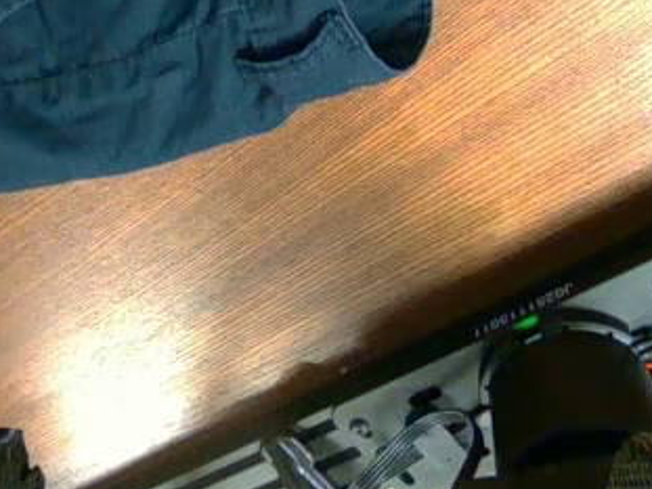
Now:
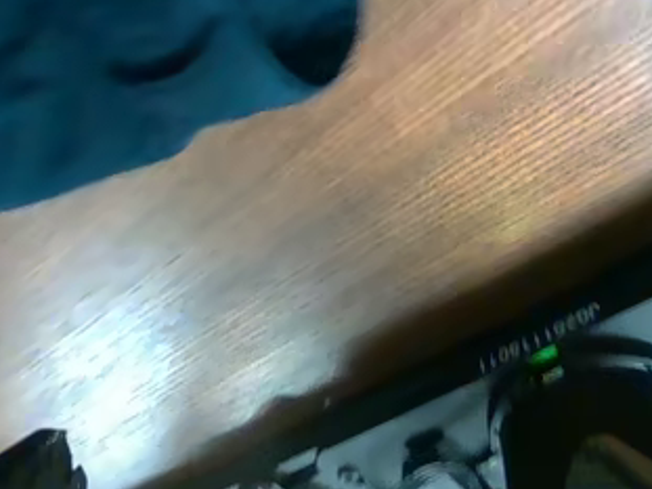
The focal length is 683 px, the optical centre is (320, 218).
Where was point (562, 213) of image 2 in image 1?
[547, 211]
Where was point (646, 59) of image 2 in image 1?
[614, 90]
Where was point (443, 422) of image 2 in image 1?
[442, 381]
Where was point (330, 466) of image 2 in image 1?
[343, 421]
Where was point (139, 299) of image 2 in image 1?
[193, 268]
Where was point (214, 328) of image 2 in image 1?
[254, 298]
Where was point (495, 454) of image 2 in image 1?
[485, 407]
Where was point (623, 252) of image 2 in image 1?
[595, 247]
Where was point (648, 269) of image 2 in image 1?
[613, 258]
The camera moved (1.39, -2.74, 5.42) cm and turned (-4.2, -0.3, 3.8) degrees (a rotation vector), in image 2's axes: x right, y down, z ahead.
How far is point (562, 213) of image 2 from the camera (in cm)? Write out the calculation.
Same point in image 1: (547, 211)
Lens distortion: small
Corrected for the turn = (547, 211) rotated by (4.2, 0.3, -3.8) degrees = (549, 146)
Shift in y = 146 - 213 = -67 px
Pixels from centre = 146 - 218 = -72 px
Depth = (focal length * move down - pixels from centre * move ahead) / shift = (683 * (-2.74) - (-72) * 5.42) / (-67) = (-1871.42 - (-390.24)) / (-67) = -1481.18 / (-67) = 22.1 cm
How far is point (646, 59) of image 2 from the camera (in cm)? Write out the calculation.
Same point in image 1: (614, 90)
Lens distortion: small
Corrected for the turn = (614, 90) rotated by (4.2, 0.3, -3.8) degrees = (613, 17)
Shift in y = 17 - 59 = -42 px
Pixels from centre = 17 - 218 = -201 px
Depth = (focal length * move down - pixels from centre * move ahead) / shift = (683 * (-2.74) - (-201) * 5.42) / (-42) = (-1871.42 - (-1089.42)) / (-42) = -782 / (-42) = 18.6 cm
